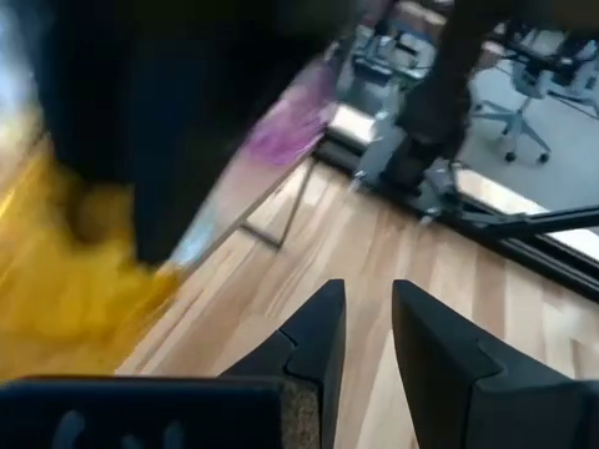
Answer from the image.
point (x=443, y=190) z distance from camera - 549 millimeters
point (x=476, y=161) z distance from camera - 2532 millimeters
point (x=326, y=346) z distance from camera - 68 millimeters
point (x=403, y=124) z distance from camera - 477 millimeters
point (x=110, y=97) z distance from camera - 89 millimeters
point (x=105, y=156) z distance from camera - 97 millimeters
